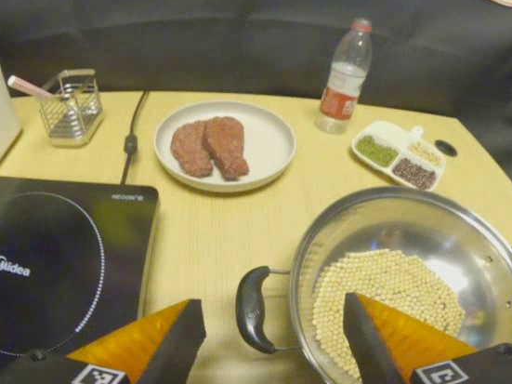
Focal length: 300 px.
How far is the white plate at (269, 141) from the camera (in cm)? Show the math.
Physical span ≈ 21.2 cm
Edge pixels: (155, 146), (295, 146)
Span in the image = 295 - 155 = 140 px
Distance from the camera = focal length · physical span / span in the image = 300 · 21.2 / 140 = 45.4 cm
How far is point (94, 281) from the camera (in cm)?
20.7
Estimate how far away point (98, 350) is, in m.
0.08
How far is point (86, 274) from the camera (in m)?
0.21
